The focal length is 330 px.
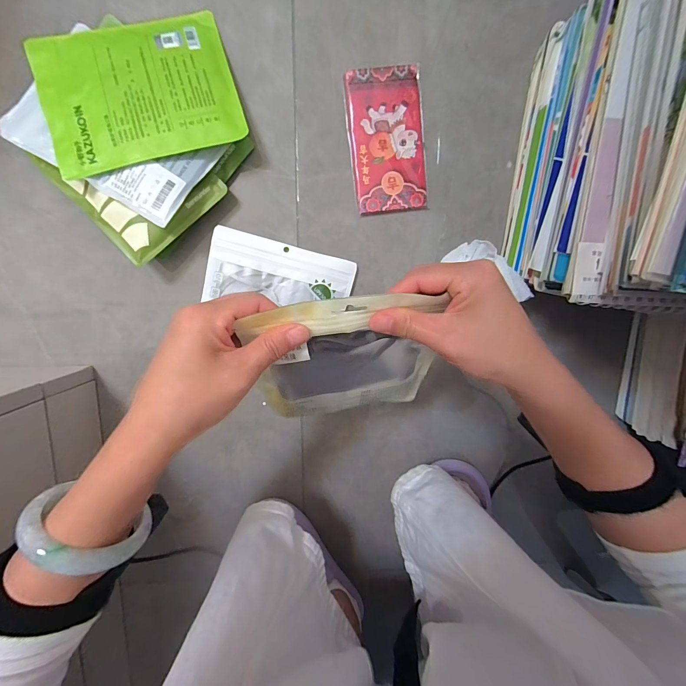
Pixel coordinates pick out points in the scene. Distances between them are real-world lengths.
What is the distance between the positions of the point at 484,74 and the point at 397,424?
48.9cm

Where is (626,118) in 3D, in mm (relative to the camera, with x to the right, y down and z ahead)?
(268, -212, 310)

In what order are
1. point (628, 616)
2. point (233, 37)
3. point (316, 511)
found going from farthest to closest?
point (316, 511), point (233, 37), point (628, 616)

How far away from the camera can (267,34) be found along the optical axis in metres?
0.403

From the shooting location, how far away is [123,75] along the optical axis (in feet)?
1.213

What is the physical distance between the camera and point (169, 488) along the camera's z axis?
0.495 meters

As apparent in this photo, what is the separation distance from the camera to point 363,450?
491 mm

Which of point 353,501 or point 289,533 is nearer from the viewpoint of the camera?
point 289,533

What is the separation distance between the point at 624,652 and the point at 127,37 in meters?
0.665

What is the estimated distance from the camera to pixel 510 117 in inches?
17.14

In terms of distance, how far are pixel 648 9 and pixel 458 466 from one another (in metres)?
0.530

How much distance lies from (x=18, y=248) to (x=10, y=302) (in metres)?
0.072

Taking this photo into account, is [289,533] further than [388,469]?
No

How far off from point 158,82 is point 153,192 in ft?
0.407

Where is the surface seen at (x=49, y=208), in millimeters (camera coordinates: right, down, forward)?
(-375, -172, 419)

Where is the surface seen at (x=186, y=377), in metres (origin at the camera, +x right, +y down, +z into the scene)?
(-0.091, 0.020, 0.191)

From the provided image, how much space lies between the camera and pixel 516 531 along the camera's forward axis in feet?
2.119

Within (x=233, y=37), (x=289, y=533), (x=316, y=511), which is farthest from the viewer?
(x=316, y=511)

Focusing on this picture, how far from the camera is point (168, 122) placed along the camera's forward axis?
0.367m

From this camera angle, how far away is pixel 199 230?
1.395 ft

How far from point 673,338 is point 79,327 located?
0.791 meters

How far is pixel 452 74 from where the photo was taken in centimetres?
42.6

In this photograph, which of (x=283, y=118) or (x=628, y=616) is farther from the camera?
(x=283, y=118)
